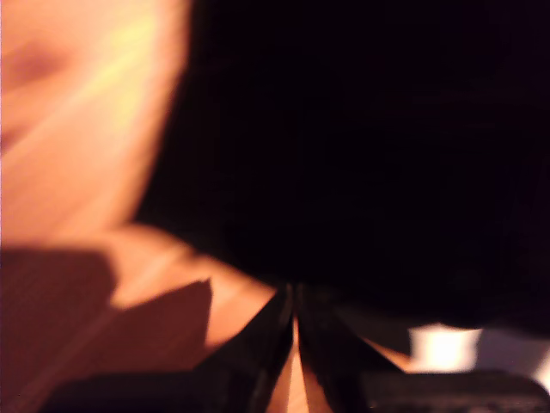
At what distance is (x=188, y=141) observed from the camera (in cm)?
22.2

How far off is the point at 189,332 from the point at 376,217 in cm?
13.3

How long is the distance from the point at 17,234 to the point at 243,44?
0.526 ft

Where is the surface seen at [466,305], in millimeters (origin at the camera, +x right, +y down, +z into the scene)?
(119, 59, 257)

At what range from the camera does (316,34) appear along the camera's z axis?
0.768 feet

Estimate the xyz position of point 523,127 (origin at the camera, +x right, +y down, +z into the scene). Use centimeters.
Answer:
(15.9, -5.8, 26.1)

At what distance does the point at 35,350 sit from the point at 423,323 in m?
0.23

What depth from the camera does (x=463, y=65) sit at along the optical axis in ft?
0.83

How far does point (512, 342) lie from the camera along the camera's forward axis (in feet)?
0.88

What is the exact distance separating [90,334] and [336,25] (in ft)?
0.75

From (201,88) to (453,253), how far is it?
7.40 inches

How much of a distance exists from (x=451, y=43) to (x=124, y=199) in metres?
0.22

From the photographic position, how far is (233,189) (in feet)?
0.72

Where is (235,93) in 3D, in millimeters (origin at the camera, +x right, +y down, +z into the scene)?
(-28, -71, 226)

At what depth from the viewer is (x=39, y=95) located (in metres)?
0.20

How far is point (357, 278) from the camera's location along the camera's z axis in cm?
24.1

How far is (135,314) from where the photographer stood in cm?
22.0

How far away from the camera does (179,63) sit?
0.718 feet
